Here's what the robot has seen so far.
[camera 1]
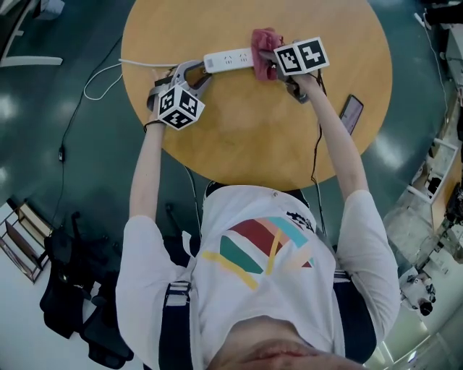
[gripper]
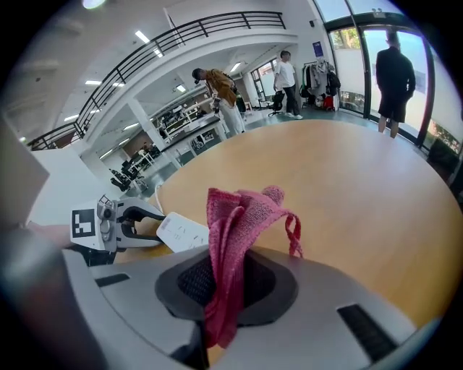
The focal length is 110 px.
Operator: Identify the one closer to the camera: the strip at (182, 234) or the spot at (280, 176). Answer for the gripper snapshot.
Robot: The strip at (182, 234).
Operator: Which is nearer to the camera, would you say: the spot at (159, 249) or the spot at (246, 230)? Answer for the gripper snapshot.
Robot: The spot at (246, 230).
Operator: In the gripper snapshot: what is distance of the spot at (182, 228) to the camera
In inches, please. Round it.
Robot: Roughly 7 inches.
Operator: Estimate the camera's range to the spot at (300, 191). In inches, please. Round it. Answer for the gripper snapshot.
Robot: Roughly 7 inches.
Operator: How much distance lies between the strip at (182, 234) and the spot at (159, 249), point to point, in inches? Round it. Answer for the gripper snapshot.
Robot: Roughly 3 inches.
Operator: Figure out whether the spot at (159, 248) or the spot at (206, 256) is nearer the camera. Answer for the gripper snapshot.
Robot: The spot at (206, 256).
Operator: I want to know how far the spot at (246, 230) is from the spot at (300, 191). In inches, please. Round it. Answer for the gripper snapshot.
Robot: Roughly 5 inches.
